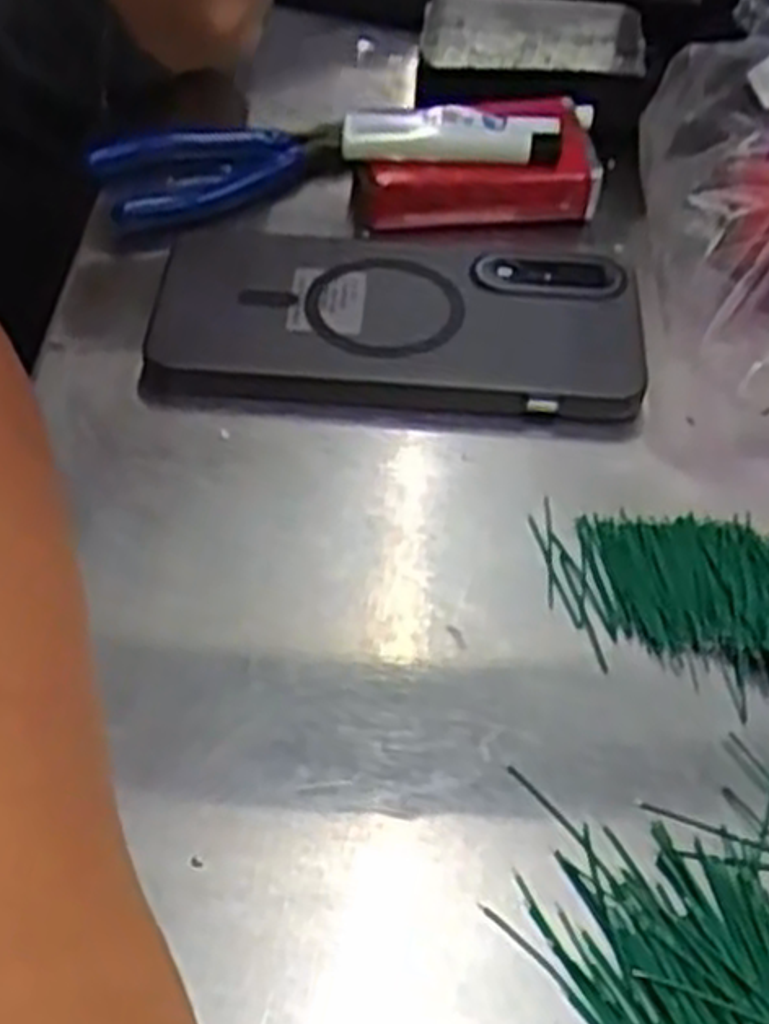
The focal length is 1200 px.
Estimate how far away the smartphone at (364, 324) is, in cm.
41.3
